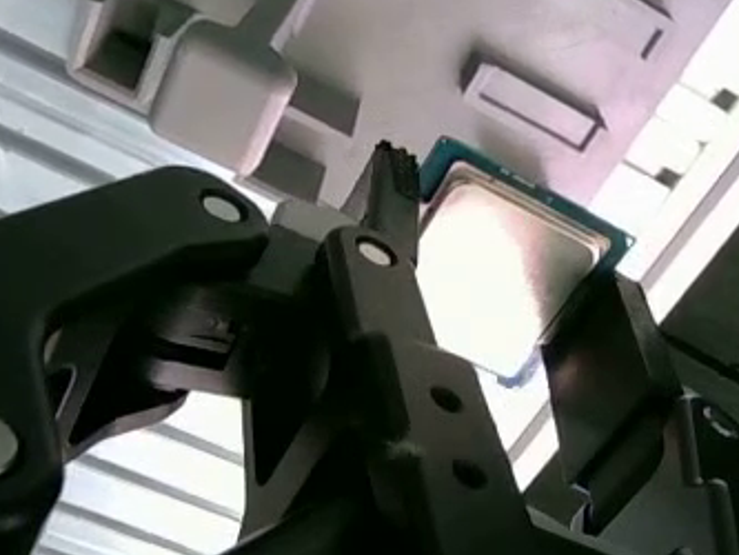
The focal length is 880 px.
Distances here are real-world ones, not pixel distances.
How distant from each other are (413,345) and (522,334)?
65 millimetres

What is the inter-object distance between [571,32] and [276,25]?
14.3 cm

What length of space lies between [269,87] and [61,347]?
0.14m

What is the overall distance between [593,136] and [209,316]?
10.69 inches

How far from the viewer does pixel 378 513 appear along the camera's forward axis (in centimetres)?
8.0

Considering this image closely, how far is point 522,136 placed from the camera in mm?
364

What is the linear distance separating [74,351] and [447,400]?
3.8cm

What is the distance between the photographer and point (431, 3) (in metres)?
0.34

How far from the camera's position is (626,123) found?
35.7cm

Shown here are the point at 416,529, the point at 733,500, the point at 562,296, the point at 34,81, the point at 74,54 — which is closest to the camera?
the point at 416,529

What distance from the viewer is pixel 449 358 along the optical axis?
9.6 centimetres

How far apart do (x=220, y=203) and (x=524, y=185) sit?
5.4cm

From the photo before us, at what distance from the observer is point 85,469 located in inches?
18.88

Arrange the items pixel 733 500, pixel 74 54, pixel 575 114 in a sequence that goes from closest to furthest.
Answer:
1. pixel 733 500
2. pixel 74 54
3. pixel 575 114

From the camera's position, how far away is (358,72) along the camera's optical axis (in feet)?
1.17

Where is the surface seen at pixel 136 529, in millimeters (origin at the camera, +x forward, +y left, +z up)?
(501, 131, -143)

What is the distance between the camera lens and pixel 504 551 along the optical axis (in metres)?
0.07

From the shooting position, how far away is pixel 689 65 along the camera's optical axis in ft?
1.13

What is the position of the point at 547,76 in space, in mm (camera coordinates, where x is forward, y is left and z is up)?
(350, -71, 80)

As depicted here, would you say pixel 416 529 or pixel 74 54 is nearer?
pixel 416 529

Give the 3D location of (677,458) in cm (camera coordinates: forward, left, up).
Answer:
(11.1, -4.0, -2.4)

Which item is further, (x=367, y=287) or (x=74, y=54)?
(x=74, y=54)

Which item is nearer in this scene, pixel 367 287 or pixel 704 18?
pixel 367 287
